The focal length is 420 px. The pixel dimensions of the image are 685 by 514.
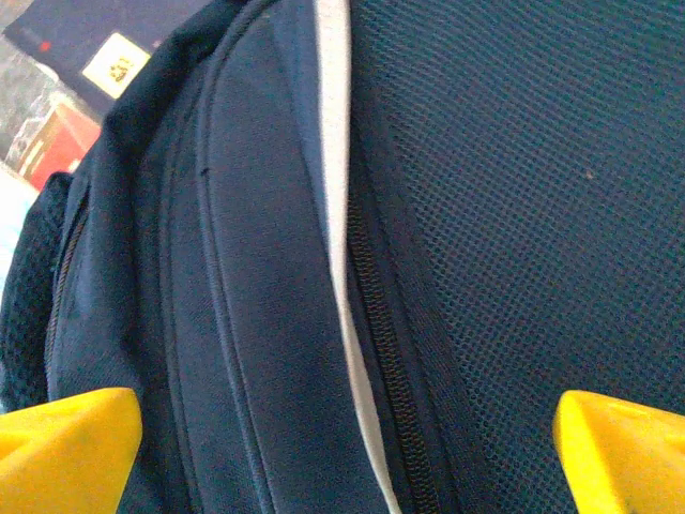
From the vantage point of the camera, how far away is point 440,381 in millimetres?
104

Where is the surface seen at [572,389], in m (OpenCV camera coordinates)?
(0.052, 0.031, 0.096)

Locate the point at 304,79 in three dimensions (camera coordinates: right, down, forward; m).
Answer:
(-0.012, -0.049, 0.119)

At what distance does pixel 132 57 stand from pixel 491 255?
23.6 centimetres

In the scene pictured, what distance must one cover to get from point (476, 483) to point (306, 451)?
4.3cm

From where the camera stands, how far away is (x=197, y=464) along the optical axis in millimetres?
126

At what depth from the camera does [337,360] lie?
0.364 ft

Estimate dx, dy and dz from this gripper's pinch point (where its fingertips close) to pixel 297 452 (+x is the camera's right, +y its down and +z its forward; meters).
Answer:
(-0.013, 0.016, 0.015)

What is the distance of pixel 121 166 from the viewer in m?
0.145

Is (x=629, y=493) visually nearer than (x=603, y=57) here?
Yes

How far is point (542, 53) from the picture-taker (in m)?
0.103

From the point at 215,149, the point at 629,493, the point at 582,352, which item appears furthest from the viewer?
the point at 215,149

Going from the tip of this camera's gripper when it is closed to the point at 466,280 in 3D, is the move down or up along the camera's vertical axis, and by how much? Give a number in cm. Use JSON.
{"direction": "up", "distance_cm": 2.8}

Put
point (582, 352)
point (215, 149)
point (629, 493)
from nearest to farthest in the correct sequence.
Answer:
point (629, 493) < point (582, 352) < point (215, 149)

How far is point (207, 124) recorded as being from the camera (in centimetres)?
13.1

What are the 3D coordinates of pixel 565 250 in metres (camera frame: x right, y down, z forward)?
(0.052, -0.001, 0.099)

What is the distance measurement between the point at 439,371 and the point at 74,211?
134 millimetres

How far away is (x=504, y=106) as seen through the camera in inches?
4.18

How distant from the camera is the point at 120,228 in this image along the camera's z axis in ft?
0.461

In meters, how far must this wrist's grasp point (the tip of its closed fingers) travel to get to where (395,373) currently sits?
0.017

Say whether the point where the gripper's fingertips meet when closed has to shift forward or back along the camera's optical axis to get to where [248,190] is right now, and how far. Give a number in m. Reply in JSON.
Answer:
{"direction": "forward", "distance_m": 0.030}

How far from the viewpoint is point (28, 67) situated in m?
0.290

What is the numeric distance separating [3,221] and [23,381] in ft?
0.541

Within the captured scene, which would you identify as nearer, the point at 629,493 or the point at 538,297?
the point at 629,493

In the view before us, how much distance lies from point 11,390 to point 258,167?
0.117 m

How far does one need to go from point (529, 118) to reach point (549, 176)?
0.61 inches

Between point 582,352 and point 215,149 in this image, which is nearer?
point 582,352
